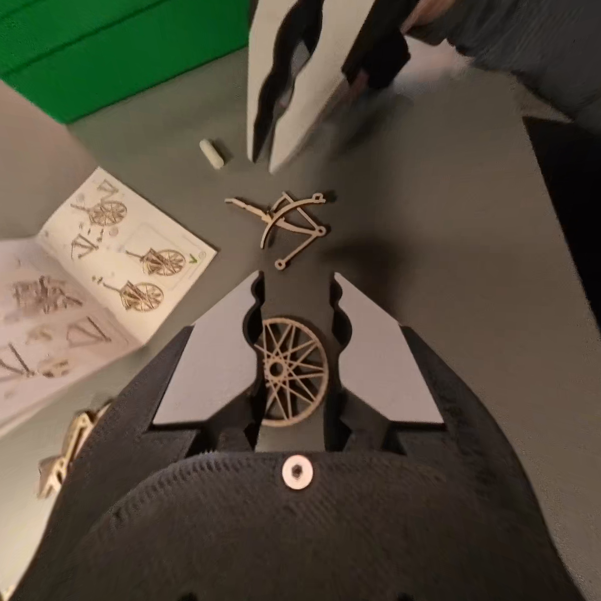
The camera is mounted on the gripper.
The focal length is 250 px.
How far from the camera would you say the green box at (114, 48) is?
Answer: approx. 8.6 inches
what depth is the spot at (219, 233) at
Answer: approx. 7.8 inches
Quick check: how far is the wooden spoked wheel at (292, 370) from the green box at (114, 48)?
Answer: approx. 12.3 inches
